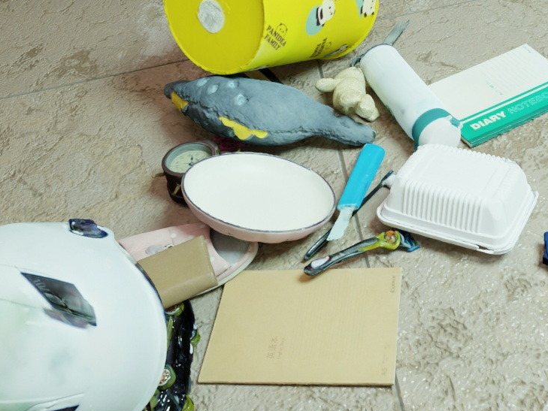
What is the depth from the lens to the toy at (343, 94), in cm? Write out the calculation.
Opposite edges: (349, 66), (372, 122)
Physical size across the line of sight ≈ 8.6 cm
Apparent size = sqrt((372 - 349)^2 + (122 - 66)^2) = 61 px
Focal length ≈ 690 px
Depth = focal length * physical size / apparent size = 690 * 8.6 / 61 = 97.3 cm
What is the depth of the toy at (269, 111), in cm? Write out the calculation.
Opposite edges: (170, 100), (375, 132)
Physical size across the line of sight ≈ 29.6 cm
Apparent size = sqrt((375 - 170)^2 + (132 - 100)^2) = 207 px
Depth = focal length * physical size / apparent size = 690 * 29.6 / 207 = 98.7 cm
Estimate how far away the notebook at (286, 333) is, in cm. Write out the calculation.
Opposite edges: (211, 329), (397, 328)
Physical size across the line of sight ≈ 20.7 cm
Apparent size = sqrt((397 - 211)^2 + (329 - 328)^2) = 186 px
Depth = focal length * physical size / apparent size = 690 * 20.7 / 186 = 76.8 cm
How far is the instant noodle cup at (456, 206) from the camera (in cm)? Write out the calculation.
Opposite edges: (391, 175), (529, 214)
Physical size across the line of sight ≈ 17.5 cm
Apparent size = sqrt((529 - 391)^2 + (214 - 175)^2) = 143 px
Depth = focal length * physical size / apparent size = 690 * 17.5 / 143 = 84.4 cm
